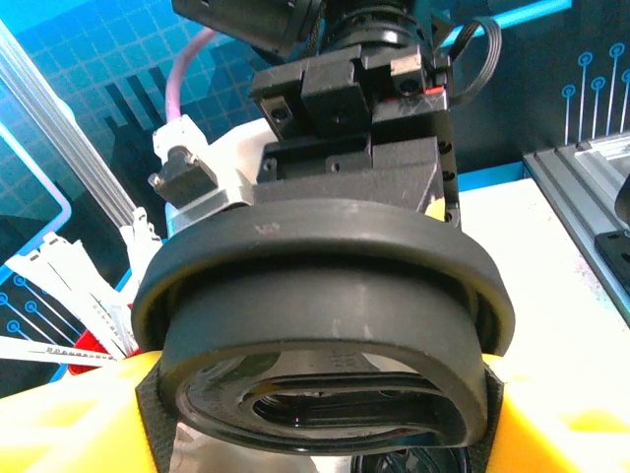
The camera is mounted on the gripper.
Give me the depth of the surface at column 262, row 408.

0.101 metres

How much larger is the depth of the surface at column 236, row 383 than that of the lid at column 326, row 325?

0.024 metres

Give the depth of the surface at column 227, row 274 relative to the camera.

0.071 metres

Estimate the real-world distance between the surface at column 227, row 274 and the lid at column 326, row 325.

0.022 metres

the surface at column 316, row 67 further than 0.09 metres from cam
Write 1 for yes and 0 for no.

1

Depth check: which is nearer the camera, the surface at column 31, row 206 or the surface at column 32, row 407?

The surface at column 32, row 407

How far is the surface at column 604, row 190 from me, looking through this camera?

0.487 metres

